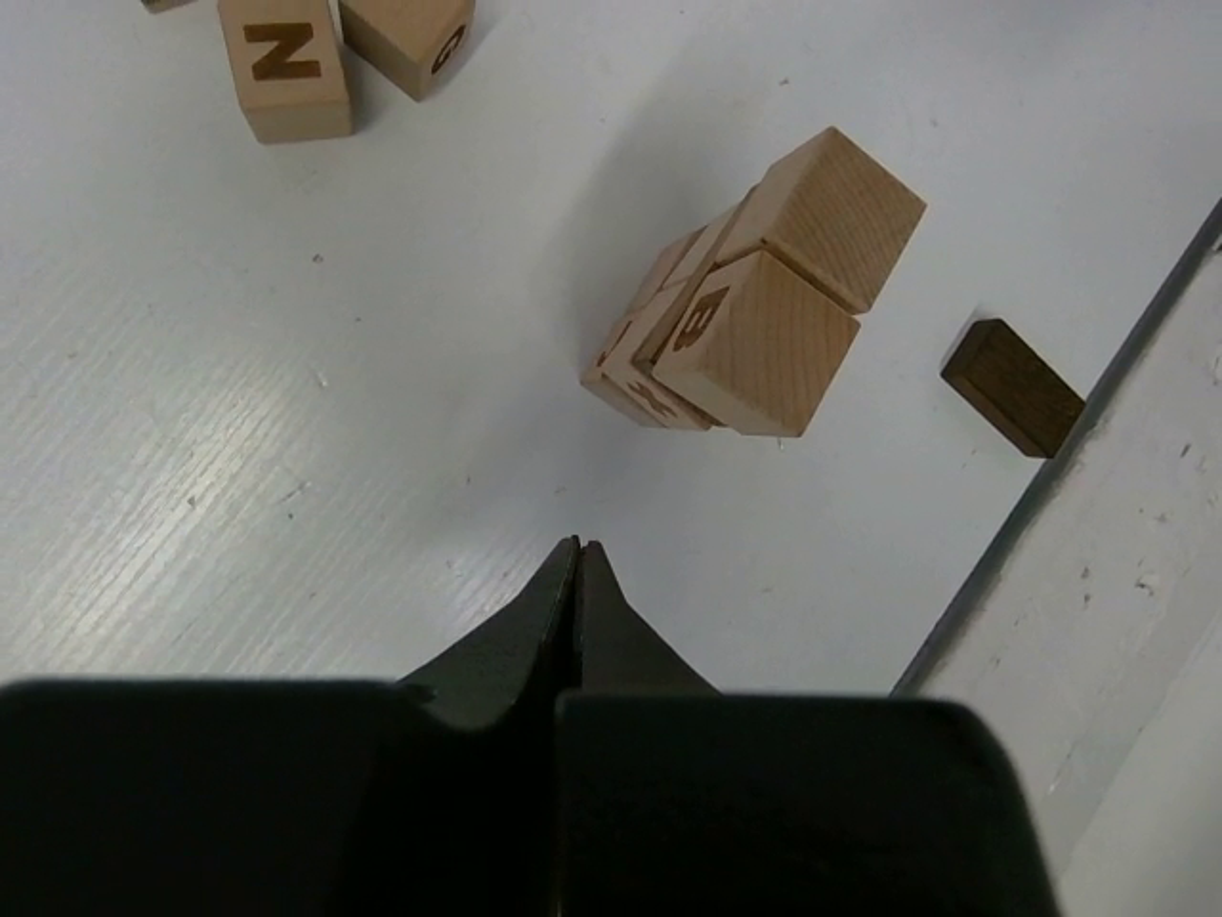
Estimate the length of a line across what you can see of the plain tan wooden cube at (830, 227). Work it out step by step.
Real size ≈ 3.7 cm
Endpoints: (759, 187), (894, 263)
Apparent size = sqrt((894 - 759)^2 + (263 - 187)^2) = 155 px
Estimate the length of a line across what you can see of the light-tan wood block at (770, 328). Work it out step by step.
Real size ≈ 3.5 cm
Endpoints: (718, 415), (801, 277)
Apparent size = sqrt((801 - 718)^2 + (415 - 277)^2) = 161 px
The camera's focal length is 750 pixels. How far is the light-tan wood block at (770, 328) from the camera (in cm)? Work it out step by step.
Depth = focal length * real size / apparent size = 750 * 3.5 / 161 = 16.3 cm
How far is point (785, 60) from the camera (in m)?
0.282
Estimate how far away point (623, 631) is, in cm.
9.6
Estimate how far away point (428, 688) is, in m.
0.076
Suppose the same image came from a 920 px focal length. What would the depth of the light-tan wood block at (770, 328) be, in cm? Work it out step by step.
Depth = focal length * real size / apparent size = 920 * 3.5 / 161 = 20.0 cm
